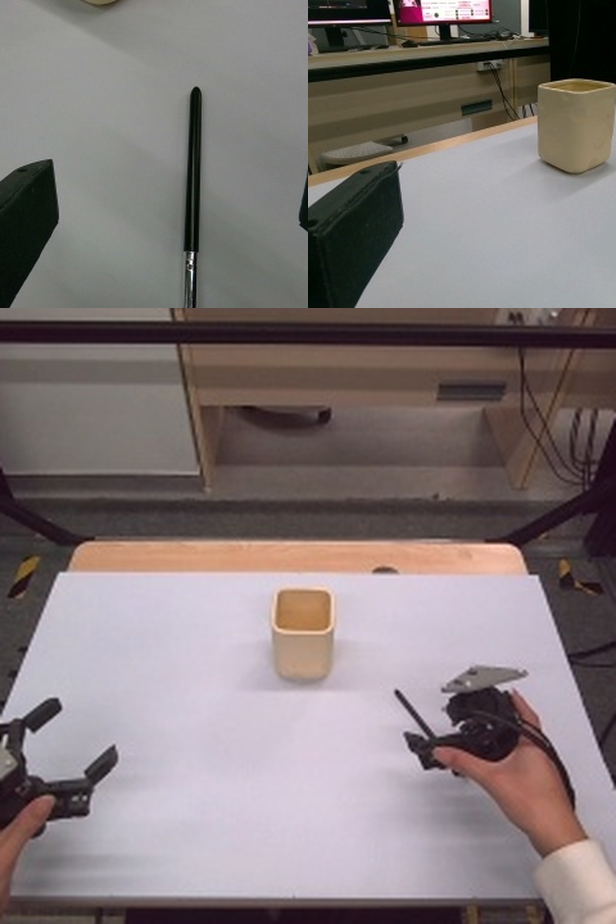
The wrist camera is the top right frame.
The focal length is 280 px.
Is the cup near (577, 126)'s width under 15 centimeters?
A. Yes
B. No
A
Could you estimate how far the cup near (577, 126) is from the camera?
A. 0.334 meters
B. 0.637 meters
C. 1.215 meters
A
